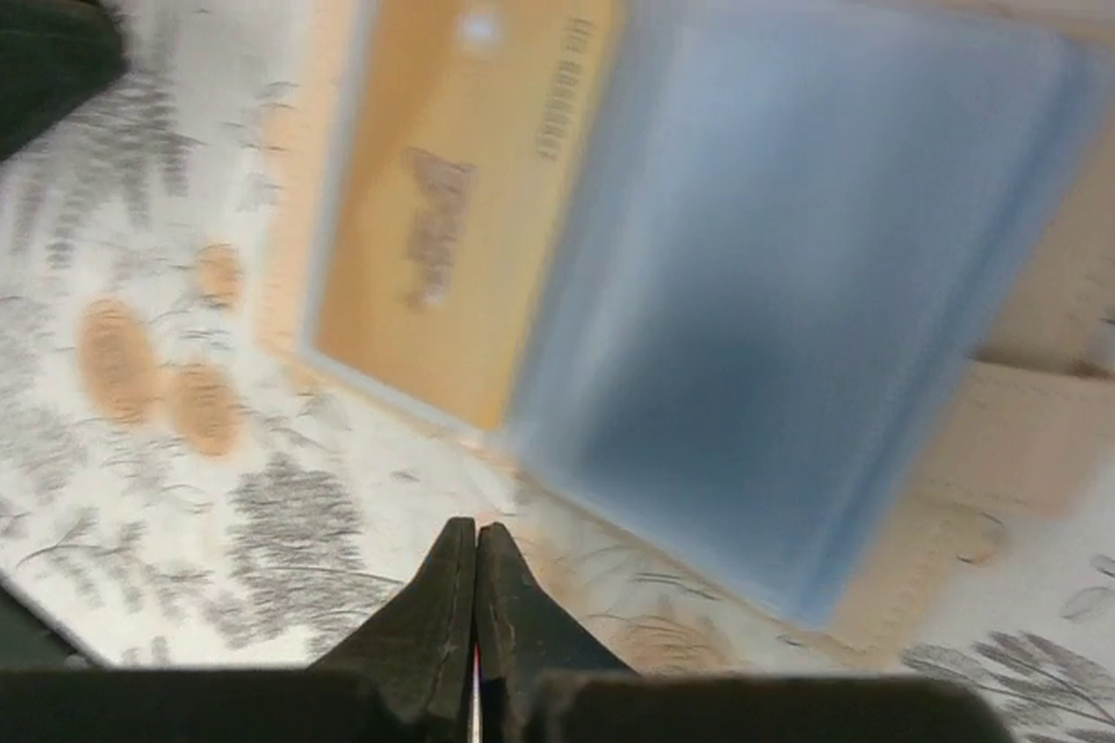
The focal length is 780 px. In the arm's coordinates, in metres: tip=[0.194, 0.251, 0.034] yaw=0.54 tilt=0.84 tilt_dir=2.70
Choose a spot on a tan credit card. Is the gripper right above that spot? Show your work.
Tan credit card: pixel (488, 67)
Spot straight below the gripper: (546, 503)
Error right in the picture ≈ -0.012 m
Error up in the picture ≈ 0.090 m
Picture right, in the arm's axes = (cos(yaw), sin(yaw)) = (cos(0.54), sin(0.54)) = (0.858, 0.514)
Picture up, in the arm's axes = (-sin(yaw), cos(yaw)) = (-0.514, 0.858)
Move = error right * picture right + error up * picture up = -0.012 * (0.858, 0.514) + 0.090 * (-0.514, 0.858) = (-0.057, 0.071) m
Target = tip + move = (0.194, 0.251) + (-0.057, 0.071) = (0.137, 0.322) m
Length of the move = sqrt((-0.057)^2 + 0.071^2) = 0.091 m
Lined up (within 0.02 m)? 0.091 >= 0.02, so no
